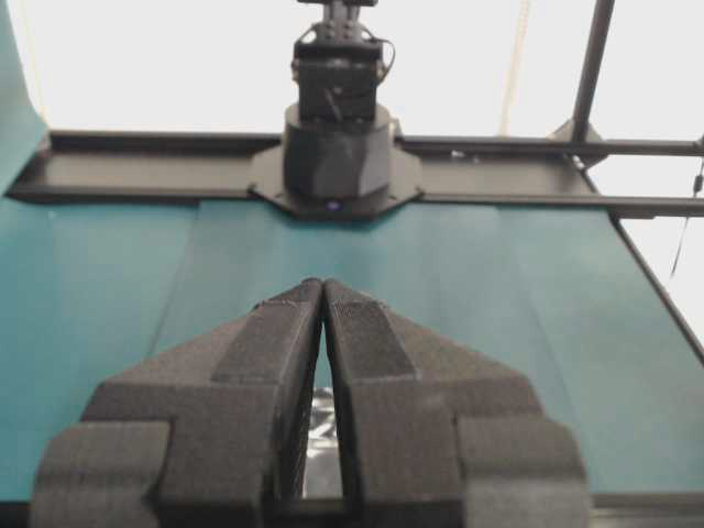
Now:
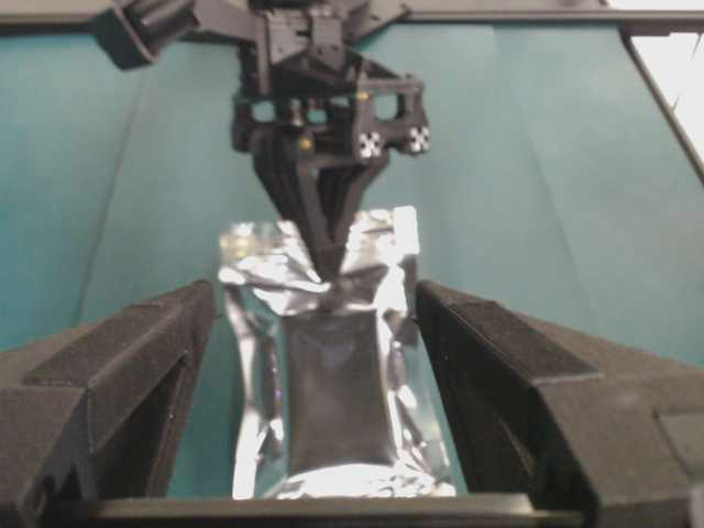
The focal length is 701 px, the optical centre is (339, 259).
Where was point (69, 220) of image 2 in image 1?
[117, 353]
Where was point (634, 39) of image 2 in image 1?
[622, 221]
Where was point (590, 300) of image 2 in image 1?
[588, 440]
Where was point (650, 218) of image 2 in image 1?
[641, 370]
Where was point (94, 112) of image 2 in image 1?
[144, 265]
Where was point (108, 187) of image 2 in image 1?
[153, 327]
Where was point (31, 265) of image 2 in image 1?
[81, 390]
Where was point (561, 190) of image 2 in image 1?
[559, 344]
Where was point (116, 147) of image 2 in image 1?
[162, 294]
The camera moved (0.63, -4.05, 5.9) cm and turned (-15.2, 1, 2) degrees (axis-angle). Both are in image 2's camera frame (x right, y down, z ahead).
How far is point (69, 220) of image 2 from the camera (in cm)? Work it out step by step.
Match in image 1: (117, 353)
Lens distortion: small
Without the rotation = (117, 353) rotated by (15.2, -1, -2) degrees = (104, 174)
Shift in y = 174 - 220 = -46 px
Pixels from centre = 174 - 259 = -85 px
Depth = (focal length * move down - pixels from centre * move ahead) / shift = (701 * (-4.05) - (-85) * 5.9) / (-46) = (-2839.05 - (-501.5)) / (-46) = -2337.55 / (-46) = 50.8 cm
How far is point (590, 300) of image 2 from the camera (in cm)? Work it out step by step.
Match in image 1: (588, 440)
Lens distortion: small
Without the rotation = (588, 440) rotated by (15.2, -1, -2) degrees = (570, 242)
Shift in y = 242 - 300 = -58 px
Pixels from centre = 242 - 259 = -17 px
Depth = (focal length * move down - pixels from centre * move ahead) / shift = (701 * (-4.05) - (-17) * 5.9) / (-58) = (-2839.05 - (-100.3)) / (-58) = -2738.75 / (-58) = 47.2 cm
